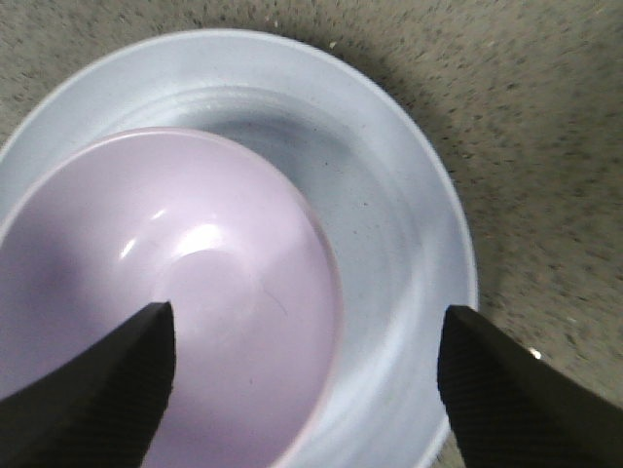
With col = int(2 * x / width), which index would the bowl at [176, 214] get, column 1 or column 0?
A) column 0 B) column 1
A
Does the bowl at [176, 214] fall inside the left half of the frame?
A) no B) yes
B
